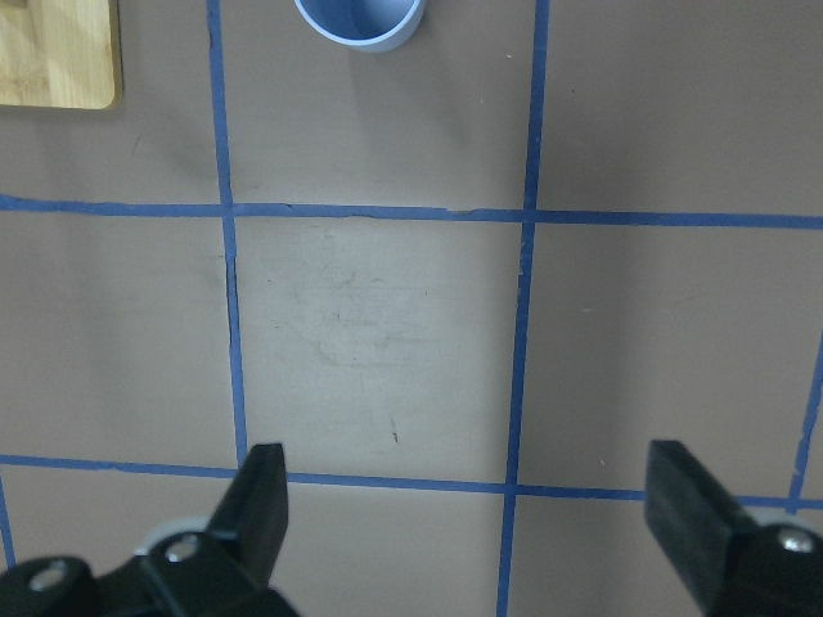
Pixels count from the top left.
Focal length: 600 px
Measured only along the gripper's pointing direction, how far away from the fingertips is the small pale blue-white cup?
around 12.5 in
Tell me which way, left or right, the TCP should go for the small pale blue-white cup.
left
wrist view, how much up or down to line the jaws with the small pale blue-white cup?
7.1 in up
